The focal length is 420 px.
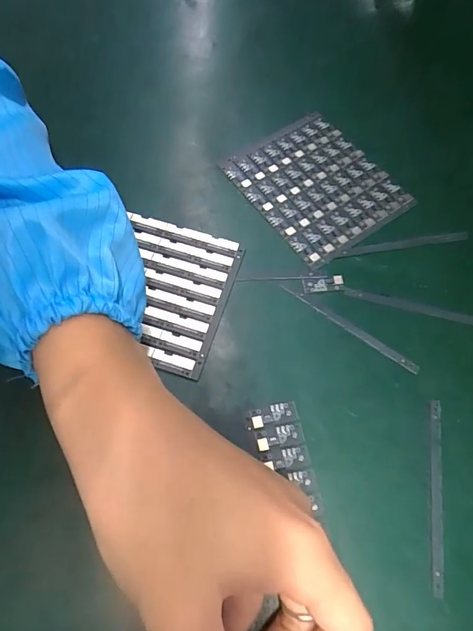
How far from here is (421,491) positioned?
0.22 meters

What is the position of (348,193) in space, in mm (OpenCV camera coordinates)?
(78, -86, 295)

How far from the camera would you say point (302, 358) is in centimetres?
24.9

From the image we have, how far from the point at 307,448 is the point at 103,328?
0.411 feet

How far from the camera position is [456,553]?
0.21m

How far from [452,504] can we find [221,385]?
0.14m

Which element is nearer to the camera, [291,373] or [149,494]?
[149,494]

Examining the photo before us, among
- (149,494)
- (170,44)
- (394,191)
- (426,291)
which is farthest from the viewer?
(170,44)

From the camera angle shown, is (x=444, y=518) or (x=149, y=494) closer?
(x=149, y=494)

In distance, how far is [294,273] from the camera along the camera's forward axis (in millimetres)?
270

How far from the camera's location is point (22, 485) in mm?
210

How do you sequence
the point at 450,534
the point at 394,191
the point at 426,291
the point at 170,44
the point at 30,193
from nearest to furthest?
1. the point at 30,193
2. the point at 450,534
3. the point at 426,291
4. the point at 394,191
5. the point at 170,44

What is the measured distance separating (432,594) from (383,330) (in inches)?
5.35

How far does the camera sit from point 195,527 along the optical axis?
0.489 feet

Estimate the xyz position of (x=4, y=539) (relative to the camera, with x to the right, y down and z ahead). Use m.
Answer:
(-0.115, 0.111, 0.203)

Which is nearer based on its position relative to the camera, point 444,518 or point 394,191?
point 444,518

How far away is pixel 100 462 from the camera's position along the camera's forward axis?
151 millimetres

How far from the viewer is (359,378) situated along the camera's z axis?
0.24 metres

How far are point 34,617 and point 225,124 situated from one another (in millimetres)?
688

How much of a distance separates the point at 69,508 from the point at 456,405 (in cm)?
21.6

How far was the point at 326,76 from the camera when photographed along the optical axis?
23.02 inches

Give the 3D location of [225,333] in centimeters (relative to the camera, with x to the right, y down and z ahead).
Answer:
(-0.7, 1.1, 25.4)
